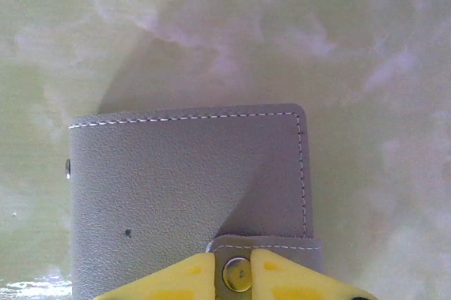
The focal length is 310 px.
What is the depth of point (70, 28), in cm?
10.8
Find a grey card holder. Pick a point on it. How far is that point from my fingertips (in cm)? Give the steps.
Where the fingertips would meet: at (232, 267), depth: about 9.3 cm
Grey card holder: at (171, 185), depth: about 9.9 cm
Ahead = object depth - fingertip depth = 9.9 - 9.3 = 0.6 cm
Right of the fingertips: about -2.0 cm
Down from the fingertips: about -2.4 cm
Distance = sqrt(ahead^2 + right^2 + down^2) = sqrt(0.6^2 + (-2.0)^2 + (-2.4)^2) = 3.2 cm
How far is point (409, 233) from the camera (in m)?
0.116
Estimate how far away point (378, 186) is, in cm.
11.5
